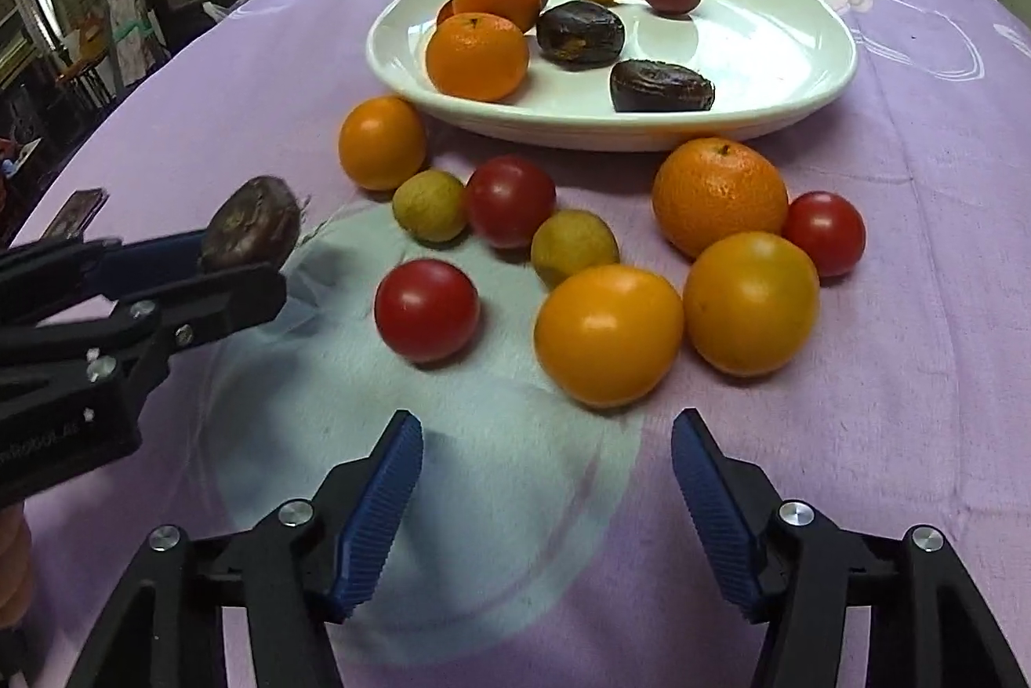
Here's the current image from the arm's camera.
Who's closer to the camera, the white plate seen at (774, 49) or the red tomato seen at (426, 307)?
the red tomato
